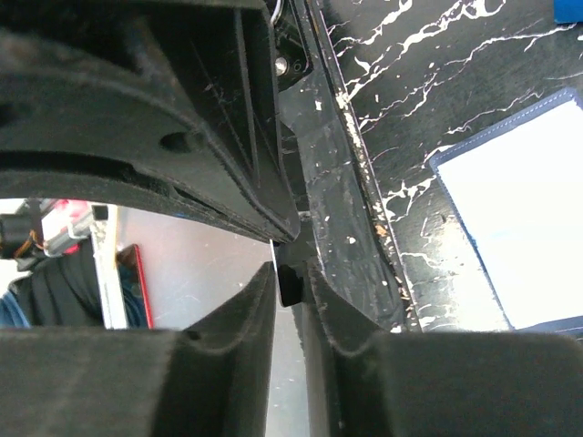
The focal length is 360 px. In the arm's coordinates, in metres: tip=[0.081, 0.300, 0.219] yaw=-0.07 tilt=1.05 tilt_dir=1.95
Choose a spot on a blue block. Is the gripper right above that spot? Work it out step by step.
Blue block: at (563, 15)
Where the gripper would land: (433, 251)
Offset right in the picture ≈ 0.095 m
Offset up in the picture ≈ 0.164 m
Picture right, in the arm's axes = (cos(yaw), sin(yaw)) = (cos(-0.07), sin(-0.07)) = (0.998, -0.070)
Picture up, in the arm's axes = (-sin(yaw), cos(yaw)) = (0.070, 0.998)
Move = offset right * picture right + offset up * picture up = 0.095 * (0.998, -0.070) + 0.164 * (0.070, 0.998) = (0.106, 0.157) m
New position = tip + move = (0.081, 0.300) + (0.106, 0.157) = (0.187, 0.457) m
Length of the move = sqrt(0.106^2 + 0.157^2) = 0.189 m
Lined up (within 0.02 m)? 0.189 >= 0.02, so no
